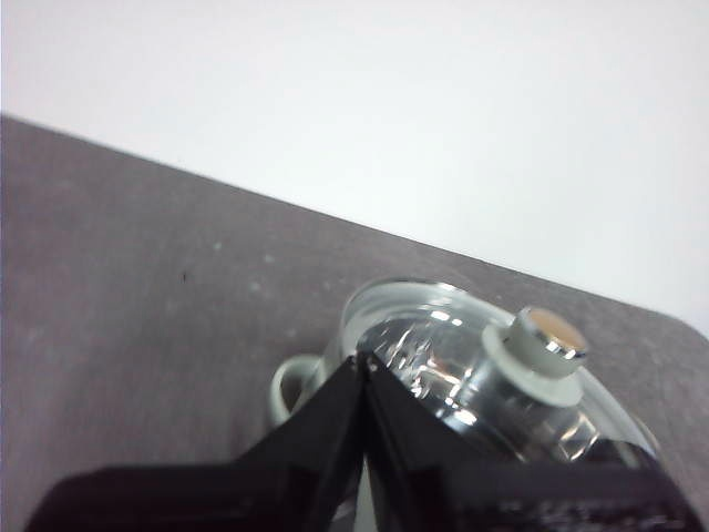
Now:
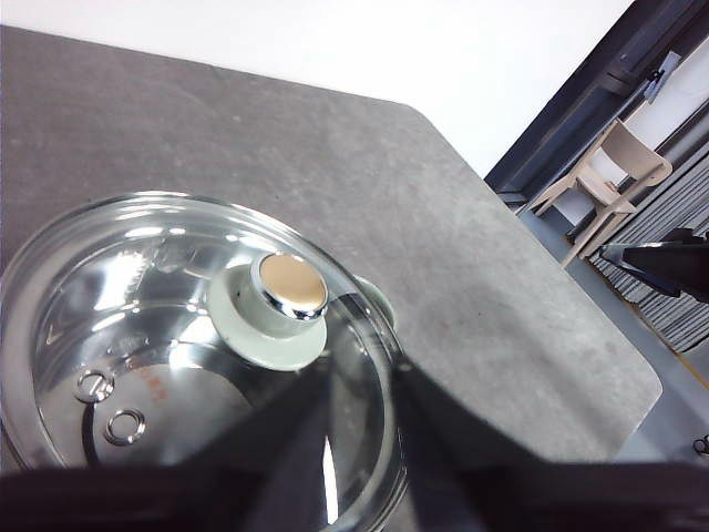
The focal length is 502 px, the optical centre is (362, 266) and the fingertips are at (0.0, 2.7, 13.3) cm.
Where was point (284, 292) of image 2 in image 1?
[550, 334]
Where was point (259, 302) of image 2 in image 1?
[527, 336]
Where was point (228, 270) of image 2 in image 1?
[498, 327]
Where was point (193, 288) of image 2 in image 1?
[465, 369]
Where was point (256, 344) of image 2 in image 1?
[525, 375]
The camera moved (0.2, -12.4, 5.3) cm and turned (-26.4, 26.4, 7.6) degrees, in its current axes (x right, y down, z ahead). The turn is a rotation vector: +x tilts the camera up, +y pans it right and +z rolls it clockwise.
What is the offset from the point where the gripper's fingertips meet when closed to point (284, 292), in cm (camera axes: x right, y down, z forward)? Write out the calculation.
In image 1: (550, 334)
Lens distortion: small
Without the rotation = (550, 334) rotated by (26.4, -26.4, -7.6) degrees = (302, 85)
Parallax in y = 85 − 292 = -207 px
Pixels from centre = 85 − 266 = -181 px
Depth = (focal length × move down − pixels from centre × move ahead) / parallax = (502 × (-12.4) − (-181) × 5.3) / (-207) = (-6224.8 − (-959.3)) / (-207) = -5265.5 / (-207) = 25.4 cm
Right of the camera = (x − centre x) × depth / focal length = (284 − 362) × 25.4 / 502 = -3.9 cm
Down from the camera = (y − centre y) × depth / focal length = (292 − 266) × 25.4 / 502 = 1.3 cm
From the fingertips = (right, down, depth) − fingertips = (-3.9, 1.3, 25.4) − (0.0, 2.7, 13.3) = (-3.9, -1.4, 12.1) cm
Between the fingers? no
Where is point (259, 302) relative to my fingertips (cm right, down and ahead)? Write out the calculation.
In image 1: (527, 336)
Lens distortion: small
Without the rotation = (527, 336) rotated by (26.4, -26.4, -7.6) degrees = (280, 89)
Parallax in y = 89 − 302 = -213 px
Pixels from centre = 89 − 266 = -177 px
Depth = (focal length × move down − pixels from centre × move ahead) / parallax = (502 × (-12.4) − (-177) × 5.3) / (-213) = (-6224.8 − (-938.1)) / (-213) = -5286.7 / (-213) = 24.8 cm
Right of the camera = (x − centre x) × depth / focal length = (259 − 362) × 24.8 / 502 = -5.1 cm
Down from the camera = (y − centre y) × depth / focal length = (302 − 266) × 24.8 / 502 = 1.8 cm
From the fingertips = (right, down, depth) − fingertips = (-5.1, 1.8, 24.8) − (0.0, 2.7, 13.3) = (-5.1, -0.9, 11.5) cm
Between the fingers? no
